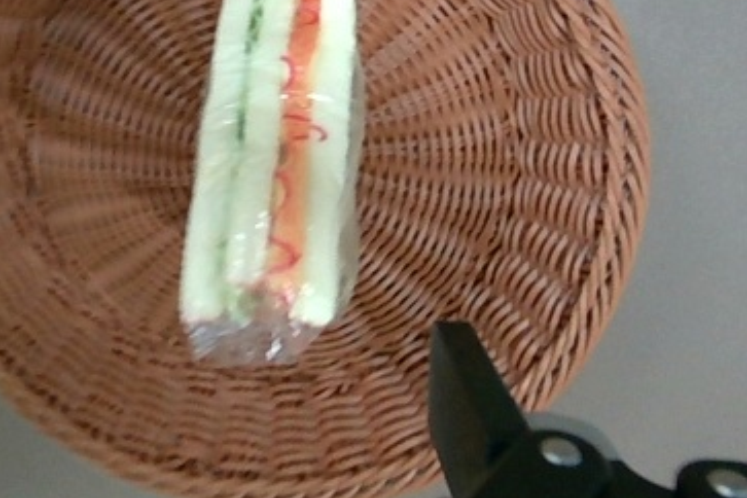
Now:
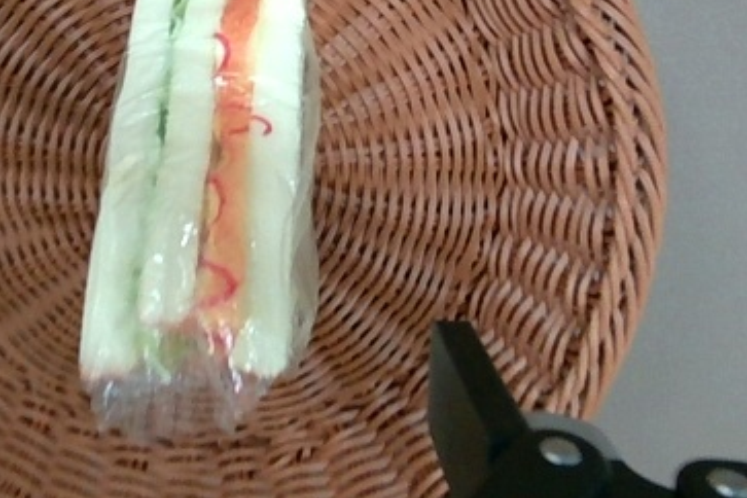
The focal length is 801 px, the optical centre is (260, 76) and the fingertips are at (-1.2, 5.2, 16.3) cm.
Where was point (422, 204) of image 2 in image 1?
[448, 190]
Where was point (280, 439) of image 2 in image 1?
[324, 376]
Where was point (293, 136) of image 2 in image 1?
[343, 143]
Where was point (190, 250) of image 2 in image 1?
[263, 231]
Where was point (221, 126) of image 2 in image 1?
[286, 133]
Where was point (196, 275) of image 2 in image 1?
[267, 250]
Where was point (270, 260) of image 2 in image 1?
[323, 240]
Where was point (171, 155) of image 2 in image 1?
[249, 157]
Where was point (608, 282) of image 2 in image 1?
[596, 263]
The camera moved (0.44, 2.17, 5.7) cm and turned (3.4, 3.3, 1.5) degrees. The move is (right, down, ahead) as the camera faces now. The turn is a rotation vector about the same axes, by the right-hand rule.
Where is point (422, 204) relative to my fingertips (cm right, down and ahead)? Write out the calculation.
Match in image 1: (448, 190)
Lens distortion: small
With the camera's turn undone = (448, 190) rotated by (-3.4, -3.3, -1.5) degrees = (405, 233)
Shift in y = 233 − 204 = 29 px
Pixels from centre = 233 − 76 = 157 px
Depth = (focal length × move down − pixels from centre × move ahead) ÷ shift = (801 × 2.17 − 157 × 5.7) ÷ 29 = (1738.17 − 894.9) ÷ 29 = 843.27 ÷ 29 = 29.1 cm
Right of the camera = (x − centre x) × depth ÷ focal length = (422 − 260) × 29.1 ÷ 801 = 5.9 cm
Down from the camera = (y − centre y) × depth ÷ focal length = (204 − 76) × 29.1 ÷ 801 = 4.7 cm
From the fingertips = (right, down, depth) − fingertips = (5.9, 4.7, 29.1) − (-1.2, 5.2, 16.3) = (7.1, -0.5, 12.8) cm
If I closed now, would that point be between the fingertips? no
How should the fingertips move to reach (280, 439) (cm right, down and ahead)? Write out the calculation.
Match in image 1: (324, 376)
Lens distortion: small, but the parallax is too slight for a reliable depth
Depth ≈ 29.9 cm
Right of the camera = (x − centre x) × depth ÷ focal length = (280 − 260) × 29.9 ÷ 801 = 0.7 cm
Down from the camera = (y − centre y) × depth ÷ focal length = (439 − 76) × 29.9 ÷ 801 = 13.6 cm
From the fingertips = (right, down, depth) − fingertips = (0.7, 13.6, 29.9) − (-1.2, 5.2, 16.3) = (1.9, 8.4, 13.6) cm
If I closed now, would that point be between the fingertips? no
